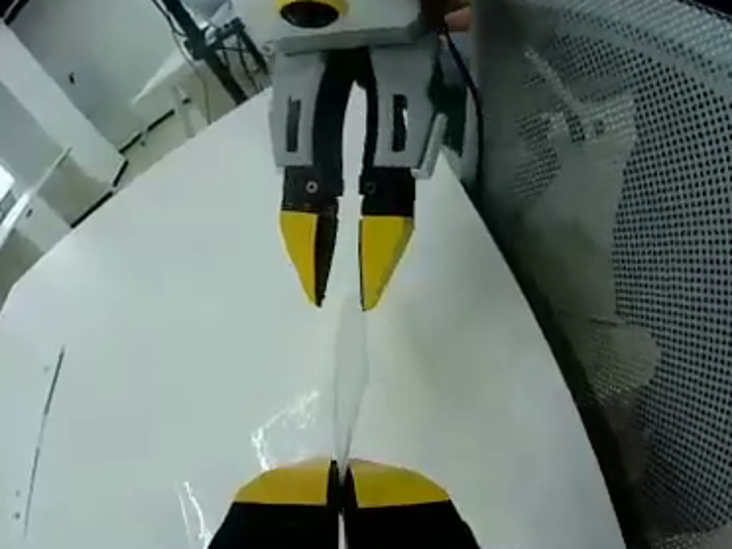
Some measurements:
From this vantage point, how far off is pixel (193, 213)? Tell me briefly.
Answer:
Depth: 21.4 inches.
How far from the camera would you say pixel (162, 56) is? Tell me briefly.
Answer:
About 140.9 inches from the camera.
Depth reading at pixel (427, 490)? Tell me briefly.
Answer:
Close to 3.5 inches.
